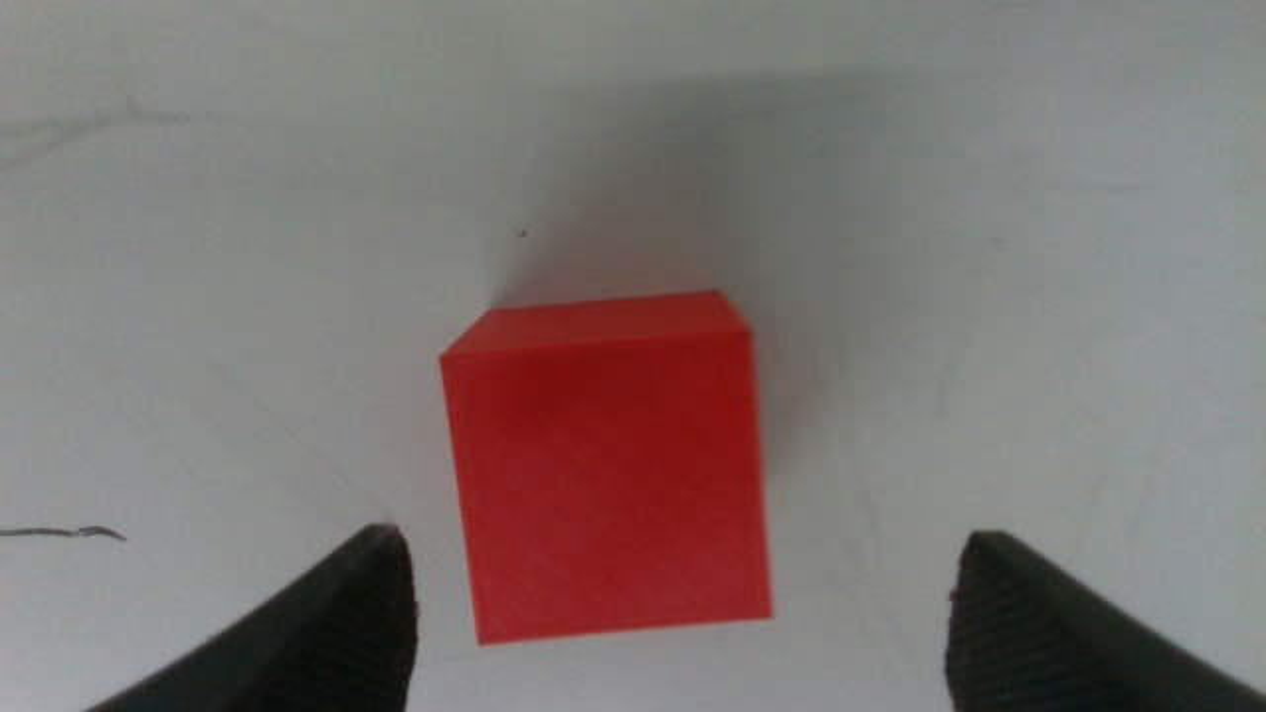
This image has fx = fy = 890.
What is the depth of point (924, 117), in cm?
17.6
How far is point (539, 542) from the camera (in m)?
0.142
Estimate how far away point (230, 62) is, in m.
0.172
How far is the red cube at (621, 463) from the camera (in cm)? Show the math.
Real size ≈ 4.8 cm
Edges: (457, 479), (760, 451)
Size in pixels = √((760 - 457)² + (479 - 451)²) = 304 px
Distance = focal length × real size / size in pixels = 890 × 4.8 / 304 = 14.1 cm
